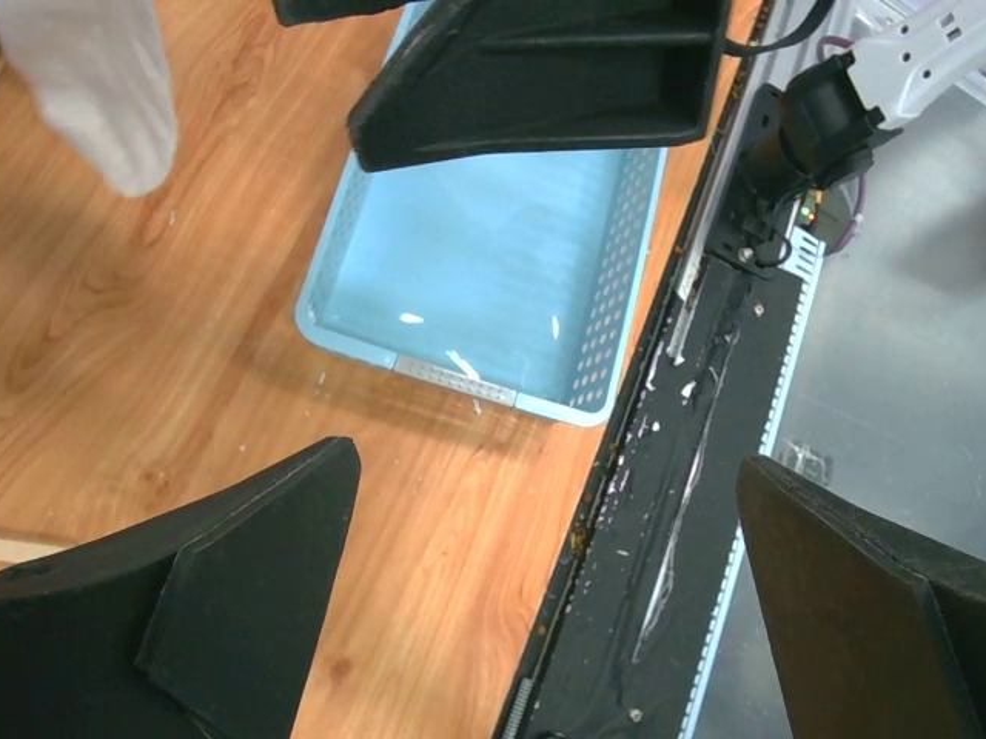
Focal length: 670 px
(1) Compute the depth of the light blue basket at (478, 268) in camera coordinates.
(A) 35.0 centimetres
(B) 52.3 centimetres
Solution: B
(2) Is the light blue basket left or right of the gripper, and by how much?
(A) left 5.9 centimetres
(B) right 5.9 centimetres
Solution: A
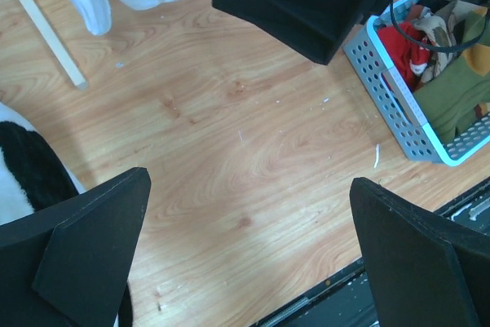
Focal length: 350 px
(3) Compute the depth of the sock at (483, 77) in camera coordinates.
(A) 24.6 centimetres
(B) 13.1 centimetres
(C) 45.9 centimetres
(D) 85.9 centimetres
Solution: C
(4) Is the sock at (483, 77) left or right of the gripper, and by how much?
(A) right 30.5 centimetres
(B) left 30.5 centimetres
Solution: A
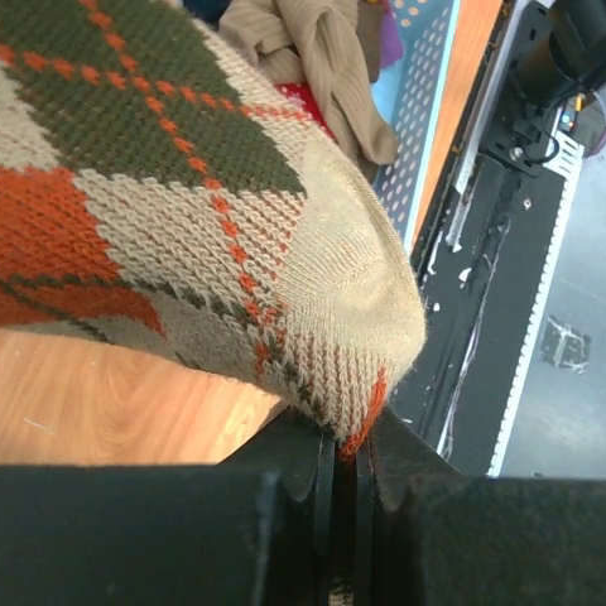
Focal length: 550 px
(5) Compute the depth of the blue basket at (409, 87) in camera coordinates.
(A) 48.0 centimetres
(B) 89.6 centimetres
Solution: A
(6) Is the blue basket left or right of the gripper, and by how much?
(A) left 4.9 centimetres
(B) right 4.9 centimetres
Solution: B
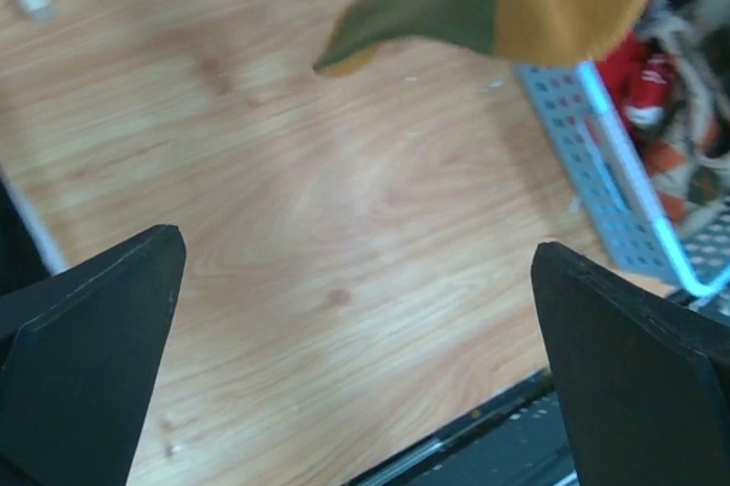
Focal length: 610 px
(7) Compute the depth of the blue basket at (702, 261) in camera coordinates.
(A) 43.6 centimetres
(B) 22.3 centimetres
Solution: A
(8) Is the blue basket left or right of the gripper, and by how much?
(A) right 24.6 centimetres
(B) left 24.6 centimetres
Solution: A
